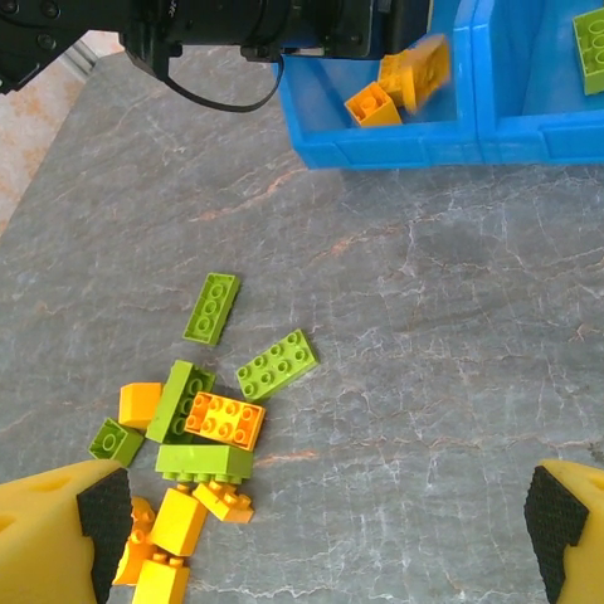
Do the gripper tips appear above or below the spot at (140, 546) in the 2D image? above
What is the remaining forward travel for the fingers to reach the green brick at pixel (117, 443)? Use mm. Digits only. 241
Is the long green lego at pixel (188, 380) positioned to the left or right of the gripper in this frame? left
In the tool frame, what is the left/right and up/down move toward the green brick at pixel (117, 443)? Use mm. 172 left, 212 down
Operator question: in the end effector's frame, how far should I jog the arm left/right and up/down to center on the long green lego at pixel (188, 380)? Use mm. 110 left, 158 down
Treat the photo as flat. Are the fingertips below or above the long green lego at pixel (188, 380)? below
